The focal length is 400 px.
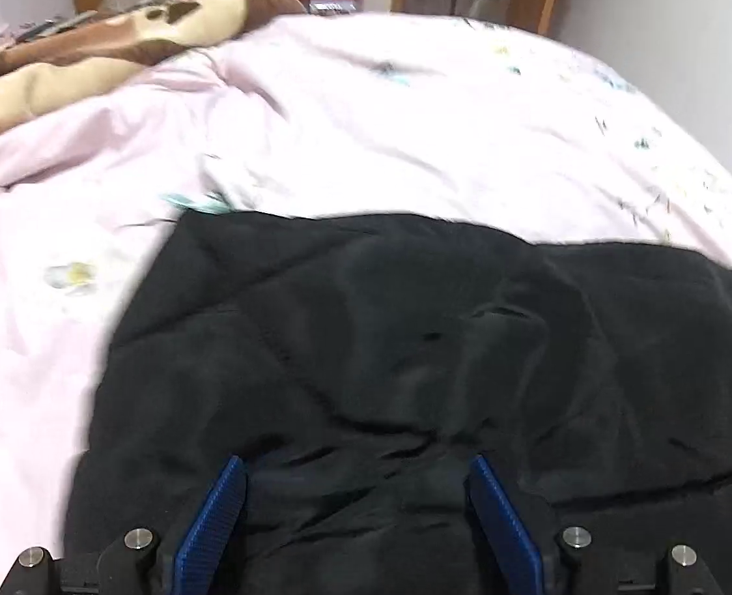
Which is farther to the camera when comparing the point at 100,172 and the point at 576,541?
the point at 100,172

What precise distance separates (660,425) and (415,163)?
0.32 metres

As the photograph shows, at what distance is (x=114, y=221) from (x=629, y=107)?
2.620 ft

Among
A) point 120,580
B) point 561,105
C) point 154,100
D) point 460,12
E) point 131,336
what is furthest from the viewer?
point 460,12

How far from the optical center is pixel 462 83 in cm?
51.6

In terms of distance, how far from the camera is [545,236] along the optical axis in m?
0.32

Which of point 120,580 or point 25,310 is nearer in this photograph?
point 120,580

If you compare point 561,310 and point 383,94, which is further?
point 383,94

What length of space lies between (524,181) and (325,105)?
237mm

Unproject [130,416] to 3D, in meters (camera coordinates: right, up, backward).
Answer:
(-0.079, -0.038, -0.113)

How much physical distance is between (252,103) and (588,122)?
466 millimetres

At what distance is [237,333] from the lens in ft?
0.43

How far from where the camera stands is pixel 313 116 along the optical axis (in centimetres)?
41.8

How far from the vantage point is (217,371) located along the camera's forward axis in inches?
4.83

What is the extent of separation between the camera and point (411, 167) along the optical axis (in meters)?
0.36

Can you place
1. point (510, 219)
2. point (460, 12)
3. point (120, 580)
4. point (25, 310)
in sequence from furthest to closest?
point (460, 12) > point (510, 219) > point (25, 310) > point (120, 580)

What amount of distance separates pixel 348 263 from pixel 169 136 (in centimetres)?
36.5

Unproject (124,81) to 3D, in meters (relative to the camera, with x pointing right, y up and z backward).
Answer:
(-0.396, 0.380, -0.513)

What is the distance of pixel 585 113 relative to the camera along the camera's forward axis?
0.52 m

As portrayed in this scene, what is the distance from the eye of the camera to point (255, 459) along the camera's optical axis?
0.357 feet

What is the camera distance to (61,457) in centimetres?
17.8

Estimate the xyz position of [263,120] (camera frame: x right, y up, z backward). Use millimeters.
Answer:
(-112, 201, -409)

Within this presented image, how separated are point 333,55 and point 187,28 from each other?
0.30 m
